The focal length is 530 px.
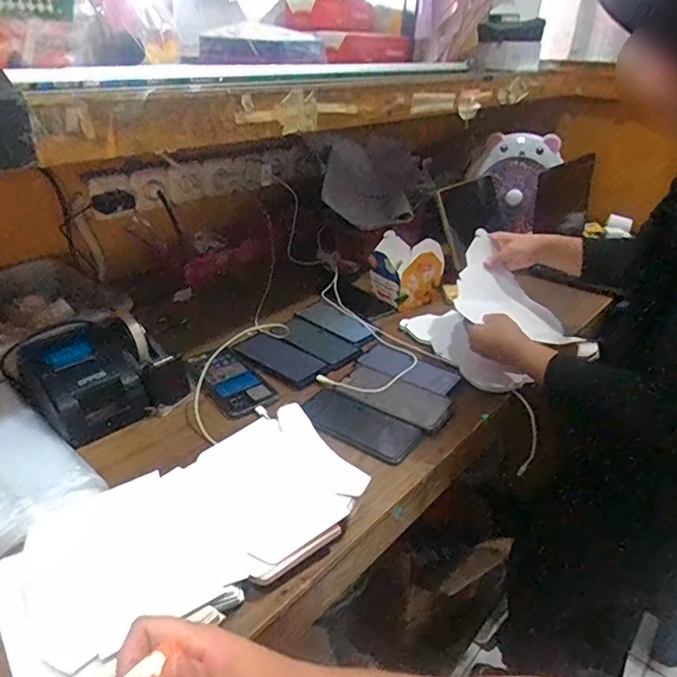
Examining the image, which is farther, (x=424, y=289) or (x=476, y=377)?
(x=424, y=289)

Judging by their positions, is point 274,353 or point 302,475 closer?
point 302,475

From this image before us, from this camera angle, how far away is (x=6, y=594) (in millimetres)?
454

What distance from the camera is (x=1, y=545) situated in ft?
1.604

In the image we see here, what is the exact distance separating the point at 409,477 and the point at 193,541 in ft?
0.810

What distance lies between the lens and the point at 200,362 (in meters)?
0.787

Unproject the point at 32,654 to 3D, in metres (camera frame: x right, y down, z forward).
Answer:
(-0.238, 0.245, 0.409)

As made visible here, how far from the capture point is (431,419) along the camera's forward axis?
2.221 feet

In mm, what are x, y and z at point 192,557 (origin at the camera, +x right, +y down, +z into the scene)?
(-138, 207, 497)

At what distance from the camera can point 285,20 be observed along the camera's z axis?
1.161 meters

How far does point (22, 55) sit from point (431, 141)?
2.491 feet

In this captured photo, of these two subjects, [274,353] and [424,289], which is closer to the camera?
[274,353]

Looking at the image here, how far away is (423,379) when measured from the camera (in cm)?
76.7

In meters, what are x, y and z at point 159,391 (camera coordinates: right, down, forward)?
(-0.239, 0.071, 0.703)

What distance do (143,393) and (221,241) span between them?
0.300 m

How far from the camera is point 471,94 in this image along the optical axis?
1033 mm

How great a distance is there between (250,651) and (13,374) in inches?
21.63

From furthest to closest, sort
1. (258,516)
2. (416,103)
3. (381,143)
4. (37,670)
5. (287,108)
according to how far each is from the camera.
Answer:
(381,143) > (416,103) > (287,108) > (258,516) > (37,670)

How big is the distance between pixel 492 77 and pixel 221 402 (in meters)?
0.911

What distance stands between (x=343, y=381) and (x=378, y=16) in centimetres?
88.0

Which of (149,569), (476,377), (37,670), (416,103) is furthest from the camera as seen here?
(416,103)

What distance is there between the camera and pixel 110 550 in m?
0.496

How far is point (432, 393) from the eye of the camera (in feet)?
2.422
